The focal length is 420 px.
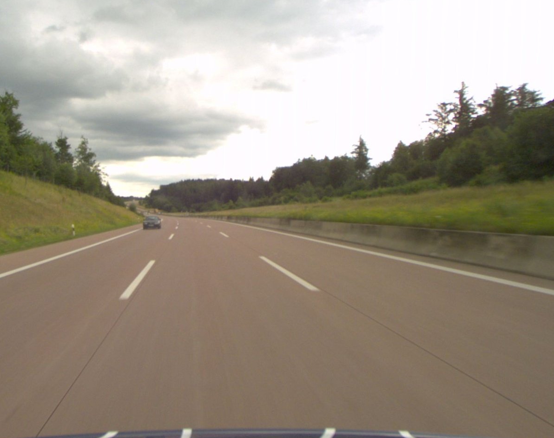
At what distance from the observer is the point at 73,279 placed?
33.1 feet

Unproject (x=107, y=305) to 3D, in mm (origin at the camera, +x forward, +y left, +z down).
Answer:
(7241, 3128, 1584)

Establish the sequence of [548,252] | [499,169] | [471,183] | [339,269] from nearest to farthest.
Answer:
[548,252], [339,269], [471,183], [499,169]

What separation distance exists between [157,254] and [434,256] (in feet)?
31.7

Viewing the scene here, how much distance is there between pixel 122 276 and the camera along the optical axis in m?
10.6

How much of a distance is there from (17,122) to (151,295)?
77489 mm

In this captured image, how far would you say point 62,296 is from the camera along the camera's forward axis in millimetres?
7999

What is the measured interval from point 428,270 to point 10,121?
7860 centimetres

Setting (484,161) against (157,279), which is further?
(484,161)

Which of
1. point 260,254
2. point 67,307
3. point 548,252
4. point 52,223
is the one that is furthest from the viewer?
point 52,223

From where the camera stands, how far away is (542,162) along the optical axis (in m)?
62.9

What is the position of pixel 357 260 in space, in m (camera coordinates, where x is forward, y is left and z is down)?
(13.80, -2.23, 1.28)

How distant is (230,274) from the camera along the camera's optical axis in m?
11.1

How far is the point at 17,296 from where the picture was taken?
7985 mm

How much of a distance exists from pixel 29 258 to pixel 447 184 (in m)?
67.8

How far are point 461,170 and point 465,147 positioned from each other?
3899 millimetres

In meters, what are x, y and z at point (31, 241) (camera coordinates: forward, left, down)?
(23.38, 15.13, 1.38)

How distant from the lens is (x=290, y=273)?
36.8 ft

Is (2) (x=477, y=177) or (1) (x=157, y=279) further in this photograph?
(2) (x=477, y=177)

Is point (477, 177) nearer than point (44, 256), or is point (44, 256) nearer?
point (44, 256)

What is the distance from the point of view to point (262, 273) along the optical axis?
11.2 metres

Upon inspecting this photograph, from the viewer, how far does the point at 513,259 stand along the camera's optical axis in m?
10.6

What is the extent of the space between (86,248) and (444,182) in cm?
7839
